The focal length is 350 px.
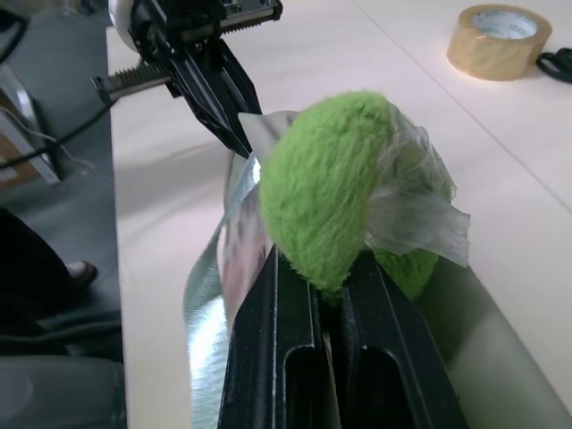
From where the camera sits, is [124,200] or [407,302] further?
[124,200]

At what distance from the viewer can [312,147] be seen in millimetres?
62

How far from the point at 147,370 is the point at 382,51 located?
460 mm

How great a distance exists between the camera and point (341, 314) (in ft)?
0.21

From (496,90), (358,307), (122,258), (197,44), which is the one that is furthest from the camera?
(496,90)

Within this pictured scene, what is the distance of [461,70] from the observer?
437 mm

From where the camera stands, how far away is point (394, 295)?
0.06m

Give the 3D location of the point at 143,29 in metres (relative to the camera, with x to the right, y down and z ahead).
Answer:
(-0.075, -0.100, 0.189)

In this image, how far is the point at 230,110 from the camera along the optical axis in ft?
0.56

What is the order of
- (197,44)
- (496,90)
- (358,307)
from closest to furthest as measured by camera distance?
(358,307)
(197,44)
(496,90)

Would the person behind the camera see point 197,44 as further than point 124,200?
No

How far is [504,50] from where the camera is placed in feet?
1.31

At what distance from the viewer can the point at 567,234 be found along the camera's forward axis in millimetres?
294

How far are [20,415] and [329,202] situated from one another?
40.1cm

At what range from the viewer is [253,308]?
0.200 ft

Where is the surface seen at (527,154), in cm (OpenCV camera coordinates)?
(24.7, -6.0, 35.0)

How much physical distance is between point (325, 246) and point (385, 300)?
1.4 cm

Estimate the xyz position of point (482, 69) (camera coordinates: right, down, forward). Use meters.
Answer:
(0.242, -0.175, 0.422)

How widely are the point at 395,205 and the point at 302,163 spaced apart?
0.144 ft

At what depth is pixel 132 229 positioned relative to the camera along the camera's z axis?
31.7cm

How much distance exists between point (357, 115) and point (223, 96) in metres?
0.12

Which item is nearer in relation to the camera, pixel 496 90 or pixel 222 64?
pixel 222 64

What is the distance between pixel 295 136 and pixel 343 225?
19 mm
